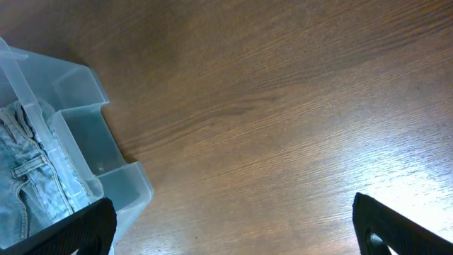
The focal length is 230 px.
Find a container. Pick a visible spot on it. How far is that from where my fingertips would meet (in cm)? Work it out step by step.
Where the fingertips would meet: pixel (223, 211), depth: about 9.5 cm
Container: pixel (38, 76), depth: about 30.1 cm
Forward = object depth - fingertip depth = 30.1 - 9.5 = 20.6 cm
Right of the fingertips: about -24.5 cm
Down from the fingertips: about -10.1 cm
Distance = sqrt(forward^2 + right^2 + down^2) = sqrt(20.6^2 + (-24.5)^2 + (-10.1)^2) = 33.6 cm
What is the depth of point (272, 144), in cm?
32.2
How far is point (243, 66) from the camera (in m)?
0.314
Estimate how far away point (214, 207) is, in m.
0.356
